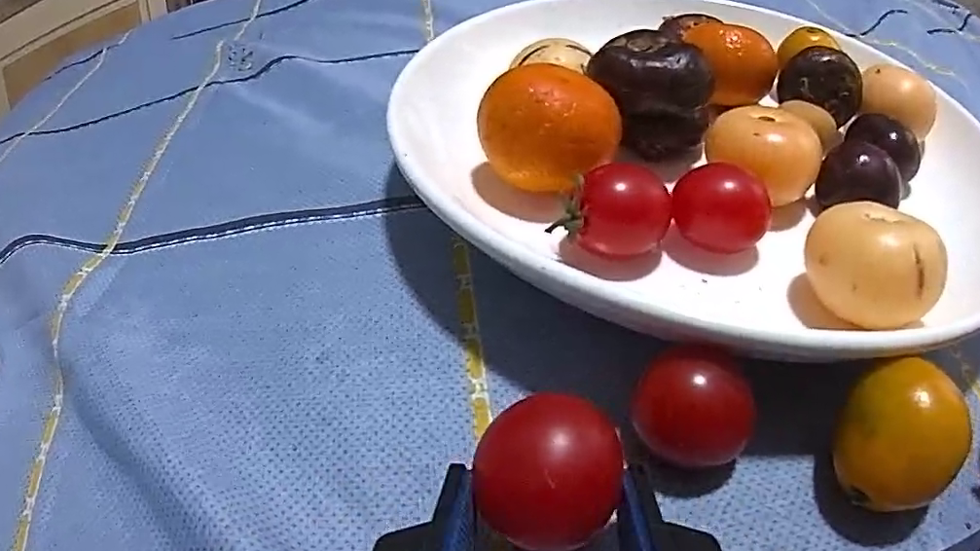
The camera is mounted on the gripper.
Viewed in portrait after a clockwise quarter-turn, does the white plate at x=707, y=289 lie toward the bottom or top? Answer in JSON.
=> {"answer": "bottom"}
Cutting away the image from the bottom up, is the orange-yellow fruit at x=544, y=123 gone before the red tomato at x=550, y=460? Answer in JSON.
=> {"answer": "no"}
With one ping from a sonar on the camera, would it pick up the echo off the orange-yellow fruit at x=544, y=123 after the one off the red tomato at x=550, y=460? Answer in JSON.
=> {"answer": "yes"}
